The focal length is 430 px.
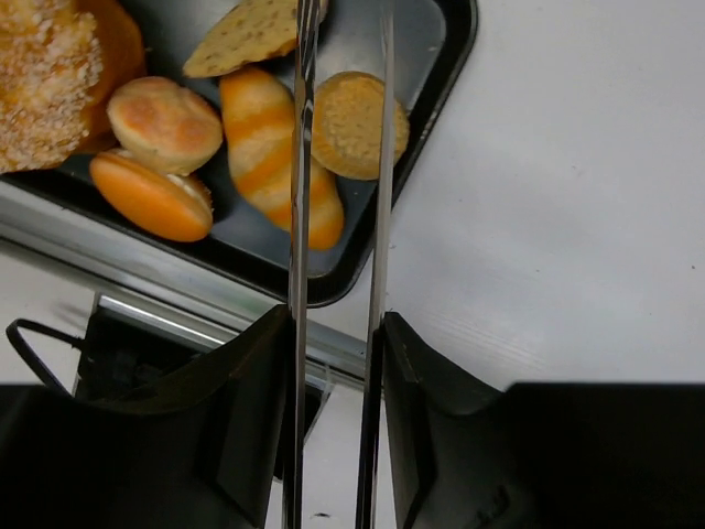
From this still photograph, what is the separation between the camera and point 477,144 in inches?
11.74

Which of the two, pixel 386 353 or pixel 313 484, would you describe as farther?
pixel 313 484

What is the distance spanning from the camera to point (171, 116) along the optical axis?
0.254 meters

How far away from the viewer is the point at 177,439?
56 mm

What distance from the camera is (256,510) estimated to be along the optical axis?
0.331ft

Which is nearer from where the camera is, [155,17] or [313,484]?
[155,17]

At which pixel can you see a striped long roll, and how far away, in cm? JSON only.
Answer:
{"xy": [271, 154], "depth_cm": 27.0}

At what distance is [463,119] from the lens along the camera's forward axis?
0.961ft

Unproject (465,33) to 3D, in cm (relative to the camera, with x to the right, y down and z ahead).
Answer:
(6.8, -14.2, 25.9)

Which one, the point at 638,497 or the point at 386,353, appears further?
the point at 386,353

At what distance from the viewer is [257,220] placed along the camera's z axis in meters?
0.321

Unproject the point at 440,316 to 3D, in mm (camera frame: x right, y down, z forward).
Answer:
(69, 38, 344)

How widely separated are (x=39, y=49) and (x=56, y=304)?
0.202 meters

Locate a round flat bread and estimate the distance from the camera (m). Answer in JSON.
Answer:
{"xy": [358, 125], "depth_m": 0.258}

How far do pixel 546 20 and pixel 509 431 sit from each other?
1.015 feet

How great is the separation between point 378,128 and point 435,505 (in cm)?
22.9

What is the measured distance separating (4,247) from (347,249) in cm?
26.9

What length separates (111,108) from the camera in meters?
0.249

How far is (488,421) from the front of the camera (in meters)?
0.042

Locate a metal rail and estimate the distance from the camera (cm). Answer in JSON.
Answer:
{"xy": [67, 237], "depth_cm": 33.8}
